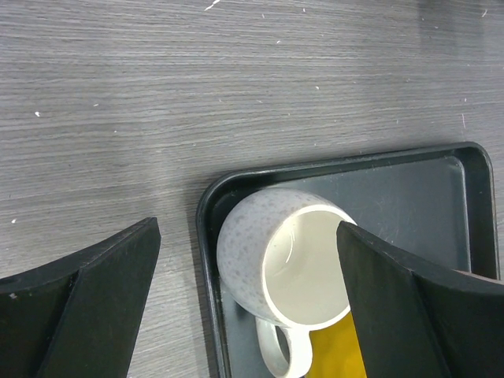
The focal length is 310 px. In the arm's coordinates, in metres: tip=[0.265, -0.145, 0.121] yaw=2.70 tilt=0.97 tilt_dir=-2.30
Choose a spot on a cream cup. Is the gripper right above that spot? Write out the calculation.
Cream cup: at (260, 261)
Going straight down, the gripper lands at: (205, 215)
Offset right in the picture ≈ 0.016 m
Offset up in the picture ≈ -0.023 m
Picture right, in the arm's axes = (cos(yaw), sin(yaw)) = (cos(2.70), sin(2.70)) = (-0.904, 0.427)
Picture up, in the arm's axes = (-sin(yaw), cos(yaw)) = (-0.427, -0.904)
Move = offset right · picture right + offset up · picture up = 0.016 · (-0.904, 0.427) + (-0.023) · (-0.427, -0.904) = (-0.005, 0.028) m
New position = tip + move = (0.265, -0.145) + (-0.005, 0.028) = (0.260, -0.117) m
Distance to move = √((-0.005)² + 0.028²) = 0.028 m
Lined up (within 0.02 m)? 0.028 ≥ 0.02, so no
